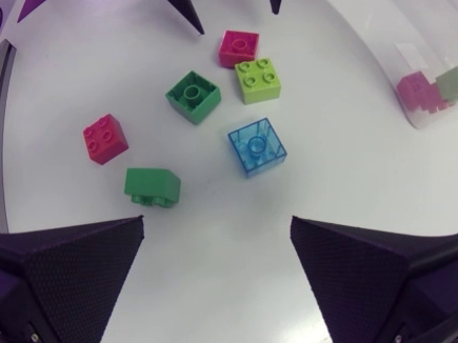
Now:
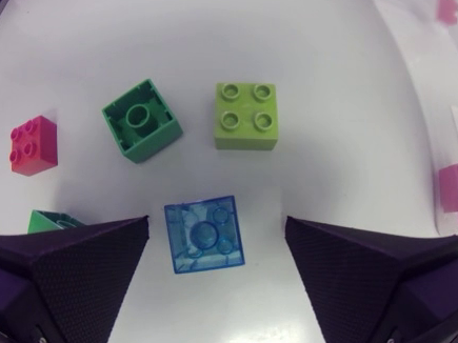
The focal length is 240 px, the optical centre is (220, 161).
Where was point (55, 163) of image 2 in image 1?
[126, 147]
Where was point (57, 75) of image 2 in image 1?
[106, 89]
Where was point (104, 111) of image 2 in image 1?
[167, 94]
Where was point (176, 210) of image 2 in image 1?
[235, 135]
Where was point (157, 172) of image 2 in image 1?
[210, 127]
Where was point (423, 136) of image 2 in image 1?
[378, 68]
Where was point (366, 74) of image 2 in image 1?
[325, 40]
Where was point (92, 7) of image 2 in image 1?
[115, 39]
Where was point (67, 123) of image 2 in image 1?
[130, 117]
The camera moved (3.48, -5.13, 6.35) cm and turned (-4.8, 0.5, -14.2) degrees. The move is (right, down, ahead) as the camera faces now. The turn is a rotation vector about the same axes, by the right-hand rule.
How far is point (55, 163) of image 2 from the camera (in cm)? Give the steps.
Match in image 1: (126, 147)
Lens distortion: too large to triangulate
Depth by eye ≈ 13.3 cm
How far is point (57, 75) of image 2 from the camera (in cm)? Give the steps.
Match in image 1: (106, 89)
Lens distortion: too large to triangulate
Depth by eye ≈ 15.2 cm
